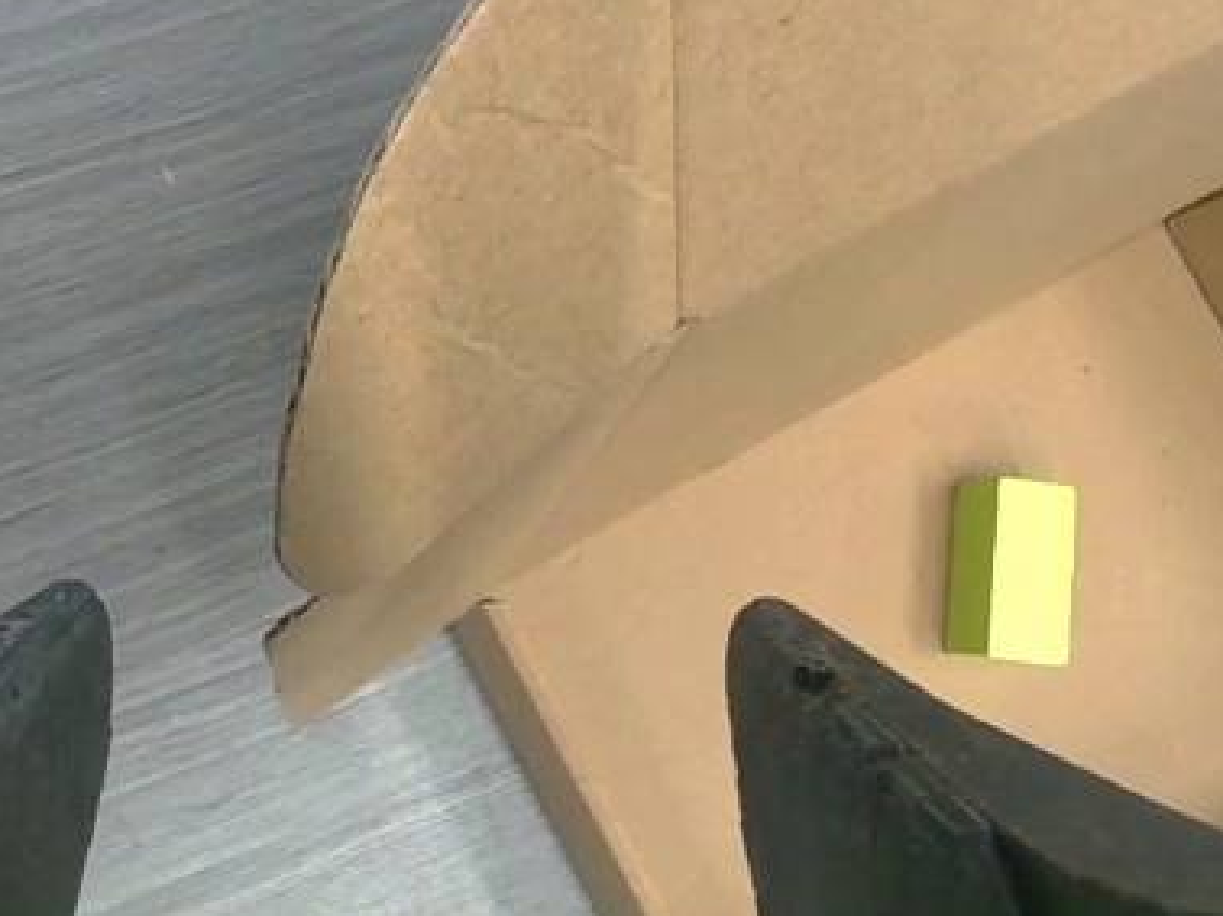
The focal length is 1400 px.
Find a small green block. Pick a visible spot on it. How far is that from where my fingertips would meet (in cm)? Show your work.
Where the fingertips would meet: pixel (412, 610), depth ~ 14.9 cm
Small green block: pixel (1014, 513), depth ~ 38.7 cm
Forward = object depth - fingertip depth = 38.7 - 14.9 = 23.8 cm
Right of the fingertips ~ 16.3 cm
Down from the fingertips ~ 0.2 cm
Total distance = sqrt(forward**2 + right**2 + down**2) = sqrt(23.8**2 + 16.3**2 + 0.2**2) = 28.8 cm
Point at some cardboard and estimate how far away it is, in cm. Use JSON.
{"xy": [852, 215], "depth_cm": 13.8}
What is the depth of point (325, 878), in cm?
37.2
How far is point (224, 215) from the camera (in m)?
0.388
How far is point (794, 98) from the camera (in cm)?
12.6
